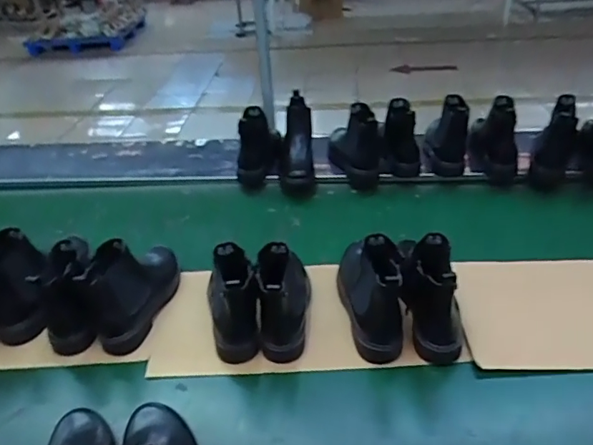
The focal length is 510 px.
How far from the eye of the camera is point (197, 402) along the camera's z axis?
0.765 m

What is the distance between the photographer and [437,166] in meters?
1.214

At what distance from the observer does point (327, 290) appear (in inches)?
38.69

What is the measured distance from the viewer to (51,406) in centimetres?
76.9

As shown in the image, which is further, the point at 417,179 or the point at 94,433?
the point at 417,179

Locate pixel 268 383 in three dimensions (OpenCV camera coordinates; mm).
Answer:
(-44, 253, 795)

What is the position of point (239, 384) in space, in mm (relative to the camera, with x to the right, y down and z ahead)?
(-90, 255, 795)

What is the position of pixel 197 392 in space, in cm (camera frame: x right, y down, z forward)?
(-15.2, 26.2, 78.0)

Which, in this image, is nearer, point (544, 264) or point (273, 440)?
point (273, 440)

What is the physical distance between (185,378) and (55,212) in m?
0.671

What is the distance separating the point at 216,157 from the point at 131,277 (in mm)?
641

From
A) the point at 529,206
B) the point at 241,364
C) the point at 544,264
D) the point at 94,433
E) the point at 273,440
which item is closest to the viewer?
the point at 94,433

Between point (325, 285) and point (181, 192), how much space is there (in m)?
0.507

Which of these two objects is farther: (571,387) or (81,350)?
(81,350)

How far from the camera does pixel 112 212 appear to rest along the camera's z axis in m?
1.221

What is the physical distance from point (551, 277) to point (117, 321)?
2.695ft

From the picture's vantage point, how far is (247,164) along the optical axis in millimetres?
1263

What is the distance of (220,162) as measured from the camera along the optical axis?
1366mm

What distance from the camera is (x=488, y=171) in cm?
122.1

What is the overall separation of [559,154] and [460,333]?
60.3 centimetres

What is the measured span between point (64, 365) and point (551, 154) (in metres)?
1.094

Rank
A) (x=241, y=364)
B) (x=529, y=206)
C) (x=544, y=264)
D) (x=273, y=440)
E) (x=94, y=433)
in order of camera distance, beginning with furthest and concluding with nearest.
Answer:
1. (x=529, y=206)
2. (x=544, y=264)
3. (x=241, y=364)
4. (x=273, y=440)
5. (x=94, y=433)

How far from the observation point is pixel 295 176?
1.185m
